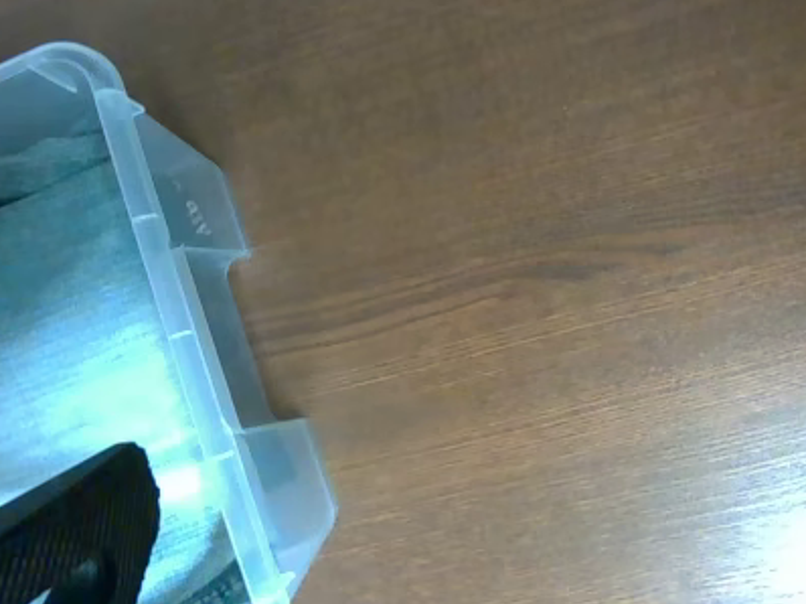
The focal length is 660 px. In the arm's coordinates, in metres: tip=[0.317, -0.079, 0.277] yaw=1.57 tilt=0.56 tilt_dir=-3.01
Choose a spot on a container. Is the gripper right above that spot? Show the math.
Container: pixel (51, 96)
Going straight down, the gripper lands at: (511, 362)
Offset right in the image ≈ -0.211 m
Offset up in the image ≈ 0.127 m
Image right, in the arm's axes = (cos(yaw), sin(yaw)) = (cos(1.57), sin(1.57)) = (0.001, 1.000)
Image up, in the arm's axes = (-sin(yaw), cos(yaw)) = (-1.000, 0.001)
Move = offset right · image right + offset up · image up = -0.211 · (0.001, 1.000) + 0.127 · (-1.000, 0.001) = (-0.127, -0.211) m
New position = tip + move = (0.317, -0.079) + (-0.127, -0.211) = (0.190, -0.290) m
Distance to move = √((-0.127)² + (-0.211)²) = 0.246 m
Lined up (within 0.02 m)? 0.246 ≥ 0.02, so no
